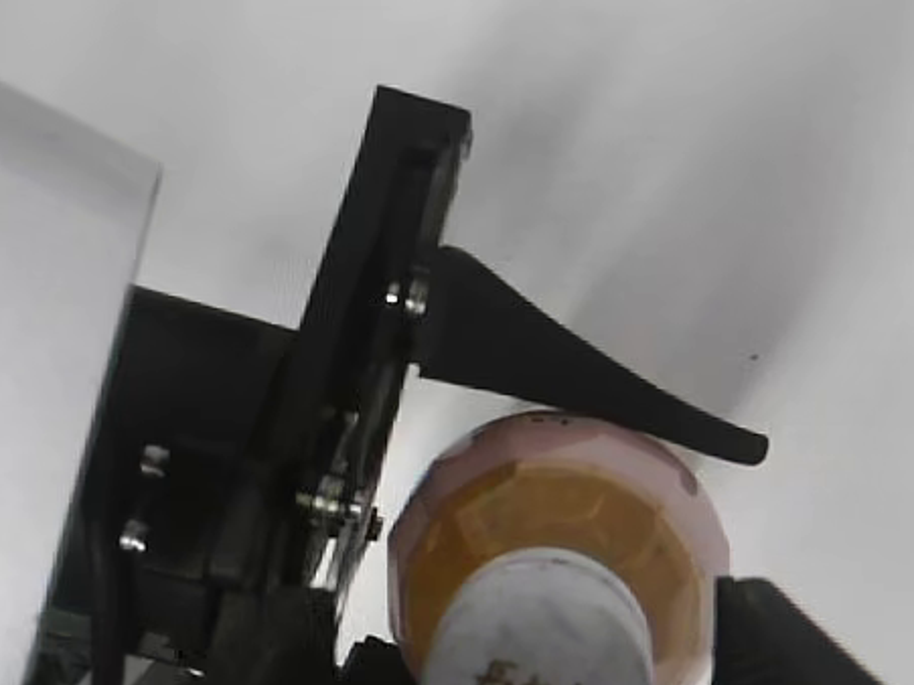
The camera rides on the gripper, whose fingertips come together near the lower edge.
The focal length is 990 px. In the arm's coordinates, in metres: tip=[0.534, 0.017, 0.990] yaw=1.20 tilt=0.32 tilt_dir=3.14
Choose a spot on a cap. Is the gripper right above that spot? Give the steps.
Cap: at (536, 683)
Going straight down, the gripper lands at: (526, 657)
Gap right in the image ~ 0.001 m
Gap up in the image ~ -0.003 m
Image right, in the arm's axes = (cos(yaw), sin(yaw)) = (cos(1.20), sin(1.20)) = (0.362, 0.932)
Image up, in the arm's axes = (-sin(yaw), cos(yaw)) = (-0.932, 0.362)
Move = gap right * image right + gap up * image up = 0.001 * (0.362, 0.932) + (-0.003) * (-0.932, 0.362) = (0.003, 0.000) m
Goal = tip + move = (0.534, 0.017) + (0.003, 0.000) = (0.537, 0.017) m
Length of the move = sqrt(0.003**2 + 0.000**2) = 0.003 m
Lined up (within 0.02 m)? 0.003 < 0.02, so yes
